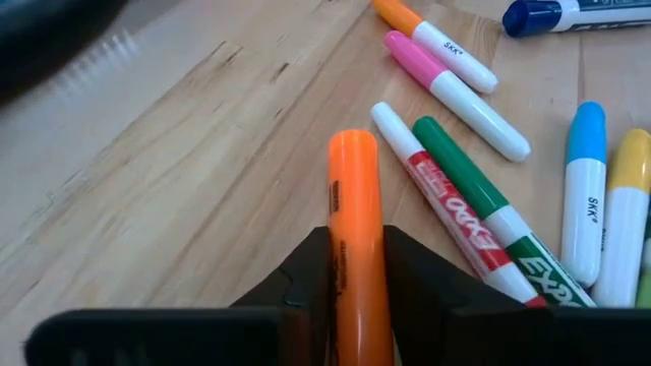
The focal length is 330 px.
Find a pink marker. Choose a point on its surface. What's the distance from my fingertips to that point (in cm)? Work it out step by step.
Where the fingertips would meet: at (358, 243), depth ~ 11.0 cm
Pink marker: at (446, 86), depth ~ 14.6 cm
Ahead = object depth - fingertip depth = 14.6 - 11.0 = 3.6 cm
Right of the fingertips ~ 4.2 cm
Down from the fingertips ~ -6.3 cm
Distance = sqrt(ahead**2 + right**2 + down**2) = sqrt(3.6**2 + 4.2**2 + (-6.3)**2) = 8.4 cm
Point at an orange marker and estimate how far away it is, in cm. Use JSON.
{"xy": [362, 346], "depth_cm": 8.4}
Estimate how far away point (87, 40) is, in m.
0.16
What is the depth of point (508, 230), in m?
0.11
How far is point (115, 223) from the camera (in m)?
0.11
